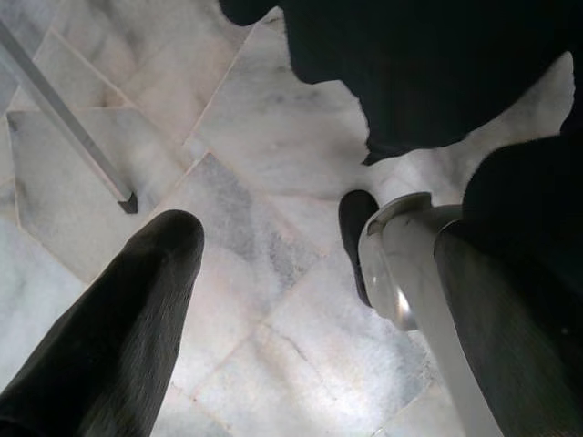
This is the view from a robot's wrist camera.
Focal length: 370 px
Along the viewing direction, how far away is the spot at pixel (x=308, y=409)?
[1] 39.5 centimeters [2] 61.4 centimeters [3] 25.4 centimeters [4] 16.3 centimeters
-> 2
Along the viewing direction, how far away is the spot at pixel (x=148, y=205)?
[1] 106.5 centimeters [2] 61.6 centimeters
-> 2
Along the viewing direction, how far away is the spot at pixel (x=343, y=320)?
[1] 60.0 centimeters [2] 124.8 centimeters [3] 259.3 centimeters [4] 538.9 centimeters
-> 1
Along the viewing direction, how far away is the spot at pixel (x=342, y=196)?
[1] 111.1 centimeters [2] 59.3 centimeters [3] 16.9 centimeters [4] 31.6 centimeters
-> 2
